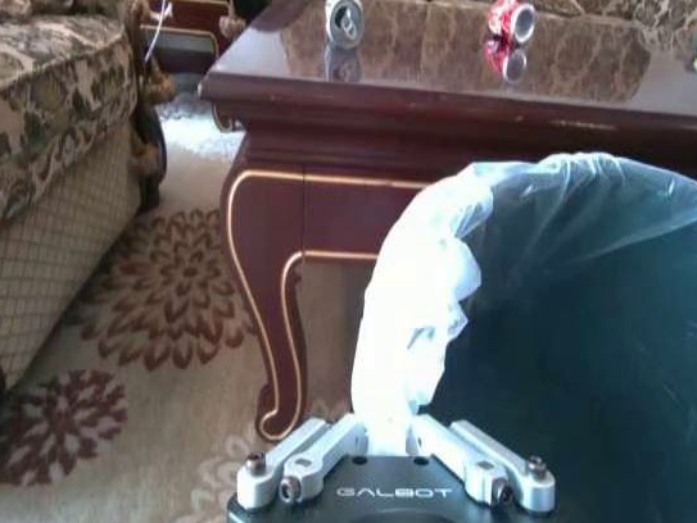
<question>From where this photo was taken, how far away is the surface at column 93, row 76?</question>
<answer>86.2 centimetres</answer>
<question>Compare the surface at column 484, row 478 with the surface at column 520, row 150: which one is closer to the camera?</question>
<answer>the surface at column 484, row 478</answer>
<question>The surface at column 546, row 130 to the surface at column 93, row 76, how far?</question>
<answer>85.9 centimetres</answer>
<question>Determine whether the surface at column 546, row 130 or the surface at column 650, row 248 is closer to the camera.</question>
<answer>the surface at column 650, row 248</answer>
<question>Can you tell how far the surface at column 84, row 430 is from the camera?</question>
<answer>79.1 centimetres</answer>
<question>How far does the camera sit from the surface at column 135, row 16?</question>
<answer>106.7 centimetres</answer>
